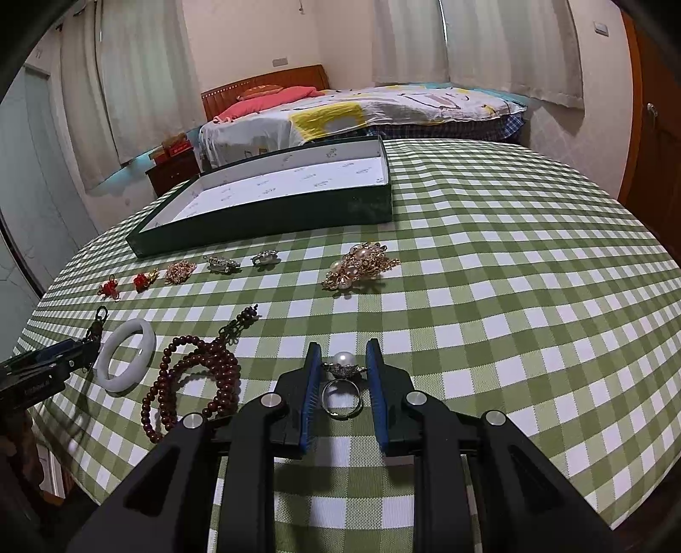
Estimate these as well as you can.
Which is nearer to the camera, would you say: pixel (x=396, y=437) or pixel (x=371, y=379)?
pixel (x=396, y=437)
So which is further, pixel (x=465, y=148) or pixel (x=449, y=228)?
pixel (x=465, y=148)
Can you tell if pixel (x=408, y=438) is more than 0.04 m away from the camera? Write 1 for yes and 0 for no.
1
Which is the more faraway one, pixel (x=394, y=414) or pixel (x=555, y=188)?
pixel (x=555, y=188)
